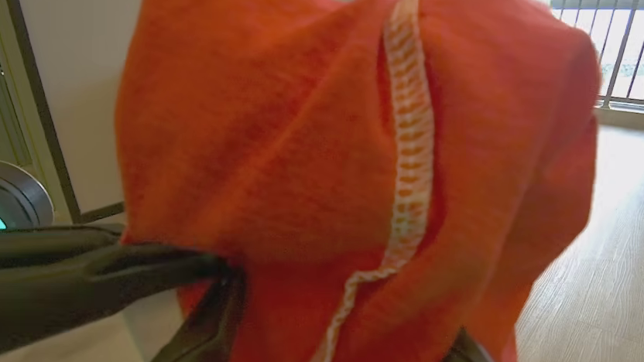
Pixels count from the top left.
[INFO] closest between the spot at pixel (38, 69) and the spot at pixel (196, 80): spot at pixel (196, 80)
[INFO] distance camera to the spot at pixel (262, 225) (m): 0.08
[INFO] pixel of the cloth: (325, 168)
